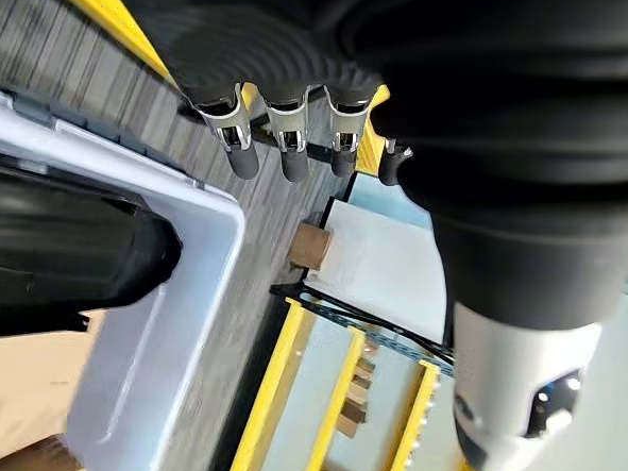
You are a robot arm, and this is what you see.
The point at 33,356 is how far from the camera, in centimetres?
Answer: 32.3 centimetres.
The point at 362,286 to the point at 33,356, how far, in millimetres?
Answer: 1375 millimetres.
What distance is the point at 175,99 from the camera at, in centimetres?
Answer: 74.8 centimetres.
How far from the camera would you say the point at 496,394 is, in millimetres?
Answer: 67 millimetres.
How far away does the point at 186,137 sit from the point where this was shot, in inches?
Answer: 31.5 inches.
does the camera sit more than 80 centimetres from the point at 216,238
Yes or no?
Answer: No.
